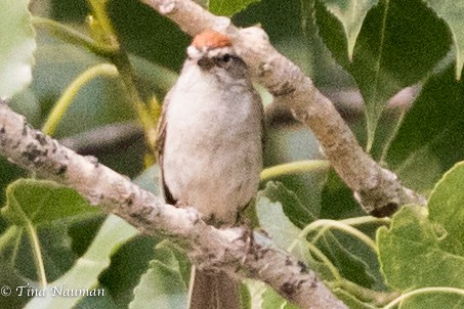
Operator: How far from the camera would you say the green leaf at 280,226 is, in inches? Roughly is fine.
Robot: Somewhere near 24 inches.
